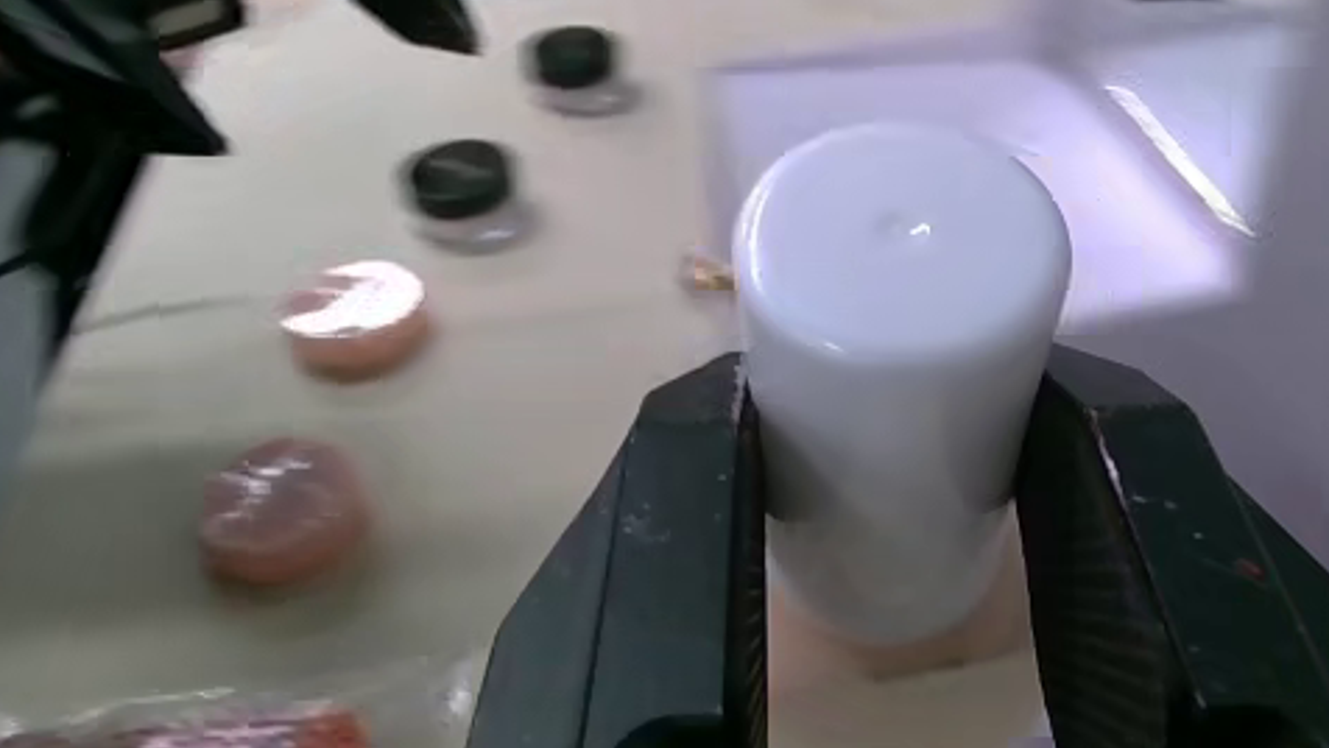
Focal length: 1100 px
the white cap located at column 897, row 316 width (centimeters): 2.2
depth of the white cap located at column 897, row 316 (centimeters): 7.7
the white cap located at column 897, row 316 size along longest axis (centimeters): 4.8
